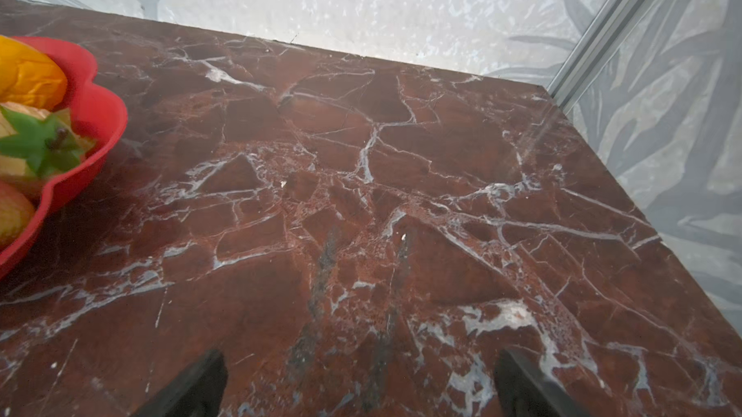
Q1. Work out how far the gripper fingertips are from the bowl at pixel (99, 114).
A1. 20.6 centimetres

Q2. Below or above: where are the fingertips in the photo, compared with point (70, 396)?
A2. above

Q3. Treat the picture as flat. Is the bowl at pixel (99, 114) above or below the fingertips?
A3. above

